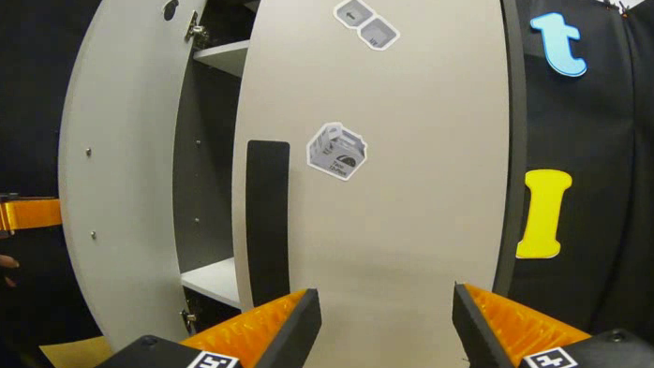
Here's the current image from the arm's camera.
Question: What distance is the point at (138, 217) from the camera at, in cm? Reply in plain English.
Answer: Relative to the camera, the point at (138, 217) sits at a depth of 39.1 centimeters.

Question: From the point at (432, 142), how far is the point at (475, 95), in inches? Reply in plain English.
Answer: distance from the point at (432, 142) to the point at (475, 95) is roughly 2.5 inches

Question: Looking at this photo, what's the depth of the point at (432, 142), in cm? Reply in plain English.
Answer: The point at (432, 142) lies at roughly 24.5 centimeters from the camera.

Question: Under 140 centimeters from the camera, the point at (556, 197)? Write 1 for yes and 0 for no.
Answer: 1

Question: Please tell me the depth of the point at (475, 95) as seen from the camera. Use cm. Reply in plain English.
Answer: Seen from the camera, the point at (475, 95) lies at a depth of 23.1 centimeters.

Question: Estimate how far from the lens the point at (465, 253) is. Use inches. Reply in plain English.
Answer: The point at (465, 253) lies at roughly 9.6 inches from the camera.

